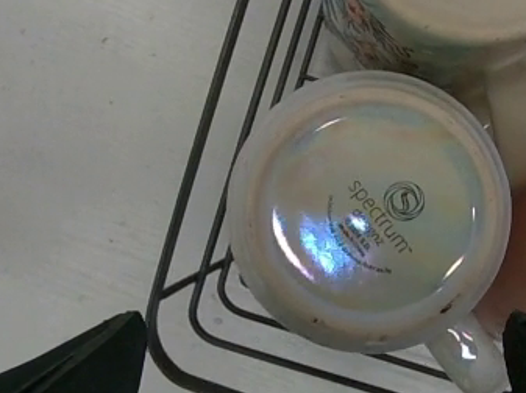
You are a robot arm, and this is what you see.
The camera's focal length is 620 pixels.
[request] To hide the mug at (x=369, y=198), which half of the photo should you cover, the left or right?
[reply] right
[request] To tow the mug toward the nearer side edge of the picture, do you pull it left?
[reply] no
